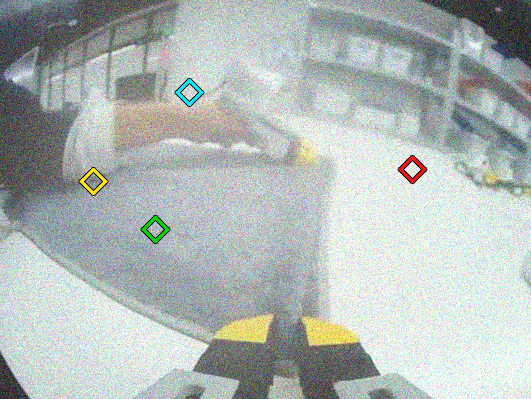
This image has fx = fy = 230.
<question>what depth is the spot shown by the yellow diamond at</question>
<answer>272 mm</answer>
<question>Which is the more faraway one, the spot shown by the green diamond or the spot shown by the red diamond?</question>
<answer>the spot shown by the red diamond</answer>
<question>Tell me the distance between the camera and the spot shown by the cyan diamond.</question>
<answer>2567 mm</answer>
